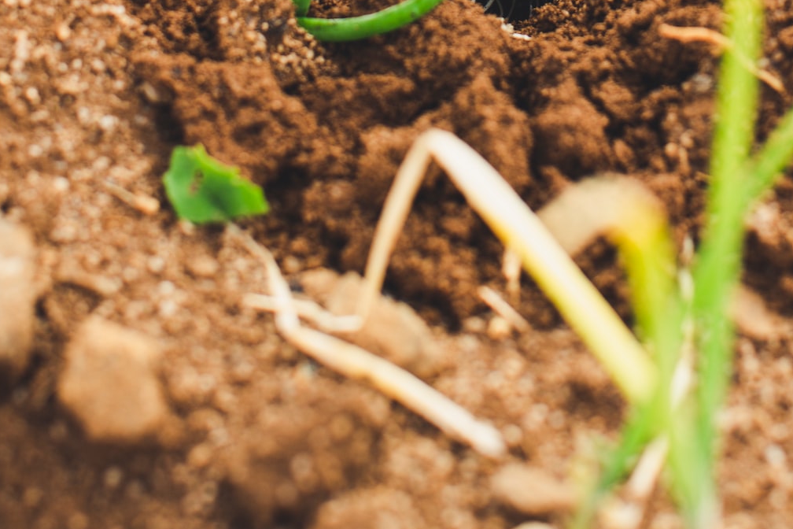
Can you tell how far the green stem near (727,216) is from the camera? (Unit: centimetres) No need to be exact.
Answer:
21 centimetres
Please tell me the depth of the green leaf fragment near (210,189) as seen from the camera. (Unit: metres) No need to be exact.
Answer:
0.26 metres
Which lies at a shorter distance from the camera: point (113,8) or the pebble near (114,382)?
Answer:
the pebble near (114,382)
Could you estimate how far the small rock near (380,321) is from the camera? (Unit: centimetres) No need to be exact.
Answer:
25 centimetres
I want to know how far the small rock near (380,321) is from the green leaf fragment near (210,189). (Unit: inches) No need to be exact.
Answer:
2 inches
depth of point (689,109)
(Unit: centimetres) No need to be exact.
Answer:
28 centimetres
